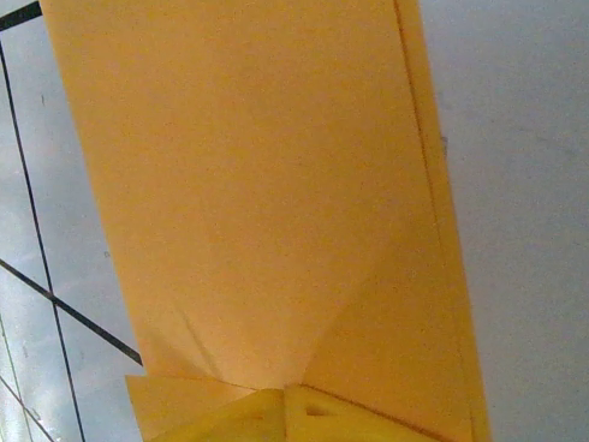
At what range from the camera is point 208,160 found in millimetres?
93

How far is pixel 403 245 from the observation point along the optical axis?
67mm

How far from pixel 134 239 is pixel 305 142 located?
0.220 feet

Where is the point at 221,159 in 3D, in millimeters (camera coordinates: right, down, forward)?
(-14, -12, 90)

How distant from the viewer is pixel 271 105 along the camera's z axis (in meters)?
0.078

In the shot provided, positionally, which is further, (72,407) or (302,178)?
(72,407)

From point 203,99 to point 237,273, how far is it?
3.4 centimetres

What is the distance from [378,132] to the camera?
0.066m

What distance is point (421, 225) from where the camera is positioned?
64 mm

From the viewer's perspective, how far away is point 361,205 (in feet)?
0.231

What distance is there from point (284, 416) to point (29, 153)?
13.8 cm

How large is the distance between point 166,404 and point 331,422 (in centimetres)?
7.5

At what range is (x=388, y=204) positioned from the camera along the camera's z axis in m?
0.067

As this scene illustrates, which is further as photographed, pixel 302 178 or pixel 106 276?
pixel 106 276

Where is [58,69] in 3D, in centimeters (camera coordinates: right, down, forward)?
(-6.6, -4.2, 13.0)

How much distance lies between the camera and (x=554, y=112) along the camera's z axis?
5.1cm

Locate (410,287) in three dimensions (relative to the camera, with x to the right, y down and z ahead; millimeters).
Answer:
(16, 10, 68)

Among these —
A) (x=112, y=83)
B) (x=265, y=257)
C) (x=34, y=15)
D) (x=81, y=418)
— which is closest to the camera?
(x=265, y=257)

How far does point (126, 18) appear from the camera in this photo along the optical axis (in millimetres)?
101

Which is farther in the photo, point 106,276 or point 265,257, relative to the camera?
point 106,276

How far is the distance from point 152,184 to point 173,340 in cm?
4.1

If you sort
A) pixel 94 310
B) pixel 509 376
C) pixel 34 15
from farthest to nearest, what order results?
pixel 94 310 → pixel 34 15 → pixel 509 376

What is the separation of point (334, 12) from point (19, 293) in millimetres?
214
